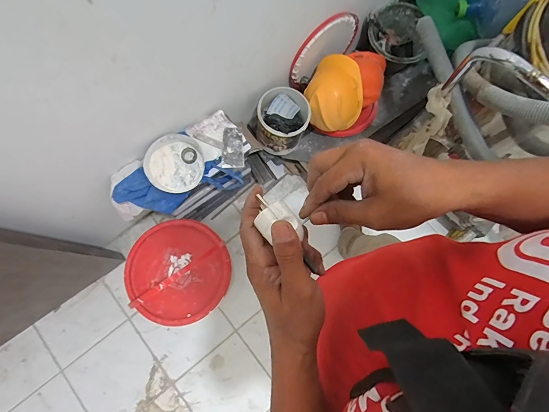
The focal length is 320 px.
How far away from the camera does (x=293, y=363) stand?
0.290 meters

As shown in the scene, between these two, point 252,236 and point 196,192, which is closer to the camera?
point 252,236

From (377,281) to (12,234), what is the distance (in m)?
0.830

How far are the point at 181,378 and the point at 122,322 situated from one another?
0.323 m

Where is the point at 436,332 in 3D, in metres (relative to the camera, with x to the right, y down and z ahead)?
(0.120, 0.094, 0.241)

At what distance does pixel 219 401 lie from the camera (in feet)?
4.061

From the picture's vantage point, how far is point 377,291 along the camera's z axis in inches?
12.70

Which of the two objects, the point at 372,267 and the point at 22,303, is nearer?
the point at 372,267

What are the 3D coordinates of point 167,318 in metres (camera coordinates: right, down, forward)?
(-0.314, 0.330, 0.945)

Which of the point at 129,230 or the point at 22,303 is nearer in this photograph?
the point at 22,303

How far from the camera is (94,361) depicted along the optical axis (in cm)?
125.8

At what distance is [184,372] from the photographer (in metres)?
1.254

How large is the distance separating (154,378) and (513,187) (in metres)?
1.374

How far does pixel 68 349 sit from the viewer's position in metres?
1.270

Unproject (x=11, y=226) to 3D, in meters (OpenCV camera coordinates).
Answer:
(-0.710, 0.055, 0.868)

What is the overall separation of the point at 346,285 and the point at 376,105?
3.648 ft

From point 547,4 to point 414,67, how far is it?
62.7 centimetres

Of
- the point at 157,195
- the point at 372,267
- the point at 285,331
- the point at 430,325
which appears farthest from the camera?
the point at 157,195

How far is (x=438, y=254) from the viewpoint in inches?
12.33

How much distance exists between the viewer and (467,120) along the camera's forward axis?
900mm

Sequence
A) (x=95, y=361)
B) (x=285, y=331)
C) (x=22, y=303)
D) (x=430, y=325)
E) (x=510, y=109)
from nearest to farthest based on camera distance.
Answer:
(x=430, y=325)
(x=285, y=331)
(x=510, y=109)
(x=22, y=303)
(x=95, y=361)

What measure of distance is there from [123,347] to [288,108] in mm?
1130

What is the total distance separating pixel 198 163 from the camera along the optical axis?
1.023 meters
